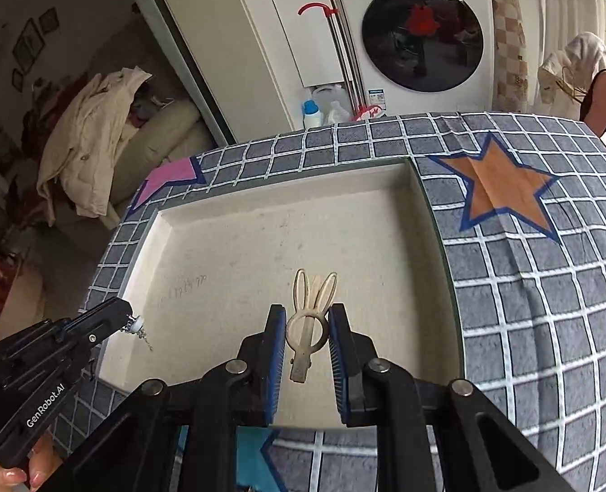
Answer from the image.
### Distance of pixel <438, 47> from the lens? Tell me briefly.
Pixel <438, 47> sits 30.8 inches from the camera.

### Distance of pixel <274, 112> from the lens? Tell me briefly.
Pixel <274, 112> sits 37.4 inches from the camera.

### Distance of pixel <316, 309> from the lens? Tell me briefly.
Pixel <316, 309> sits 5.0 inches from the camera.

